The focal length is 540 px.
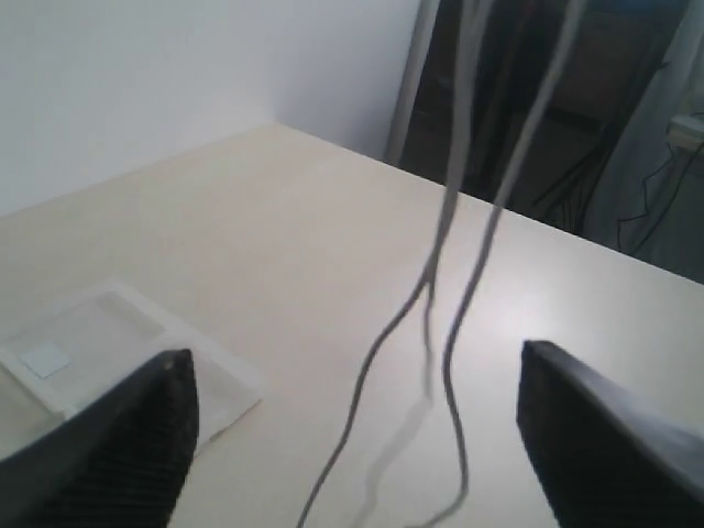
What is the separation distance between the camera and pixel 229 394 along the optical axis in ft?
1.33

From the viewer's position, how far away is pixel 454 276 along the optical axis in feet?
1.99

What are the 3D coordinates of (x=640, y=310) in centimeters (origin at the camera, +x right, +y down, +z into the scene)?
(32.7, 8.0, 61.4)

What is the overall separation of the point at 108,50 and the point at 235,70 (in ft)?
0.68

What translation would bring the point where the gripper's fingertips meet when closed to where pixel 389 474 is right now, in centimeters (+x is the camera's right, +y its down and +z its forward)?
(2.6, 13.0, 25.5)

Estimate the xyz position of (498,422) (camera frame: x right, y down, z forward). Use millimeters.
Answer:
(119, 146, 434)

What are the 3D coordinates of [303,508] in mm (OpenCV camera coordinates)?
(-30, 169, 343)

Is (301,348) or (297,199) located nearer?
(301,348)

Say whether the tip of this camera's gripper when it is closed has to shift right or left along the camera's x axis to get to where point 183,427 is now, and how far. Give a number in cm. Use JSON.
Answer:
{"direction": "left", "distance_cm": 3.5}

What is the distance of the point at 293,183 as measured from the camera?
0.73 m

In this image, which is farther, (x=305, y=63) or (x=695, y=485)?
(x=305, y=63)

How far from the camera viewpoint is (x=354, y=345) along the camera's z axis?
478mm

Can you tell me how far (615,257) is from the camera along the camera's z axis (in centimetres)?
71.3

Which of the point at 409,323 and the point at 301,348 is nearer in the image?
the point at 301,348

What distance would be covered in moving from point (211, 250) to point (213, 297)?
0.256 ft

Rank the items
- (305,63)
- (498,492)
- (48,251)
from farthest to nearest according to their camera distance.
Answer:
(305,63) > (48,251) > (498,492)

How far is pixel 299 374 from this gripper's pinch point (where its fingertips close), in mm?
329

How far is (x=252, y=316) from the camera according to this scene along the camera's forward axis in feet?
1.59

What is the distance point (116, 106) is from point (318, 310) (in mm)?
330

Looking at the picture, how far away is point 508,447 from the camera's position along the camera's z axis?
0.41 meters

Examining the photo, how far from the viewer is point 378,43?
1049mm

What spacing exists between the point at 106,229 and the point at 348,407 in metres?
0.32

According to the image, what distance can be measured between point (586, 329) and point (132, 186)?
530 millimetres

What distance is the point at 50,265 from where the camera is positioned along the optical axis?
1.622 ft

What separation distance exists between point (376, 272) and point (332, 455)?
0.24 meters

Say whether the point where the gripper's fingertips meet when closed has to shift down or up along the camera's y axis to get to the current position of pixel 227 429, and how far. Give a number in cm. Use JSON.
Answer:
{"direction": "down", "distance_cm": 10.1}

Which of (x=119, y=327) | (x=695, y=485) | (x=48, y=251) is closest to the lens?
(x=695, y=485)
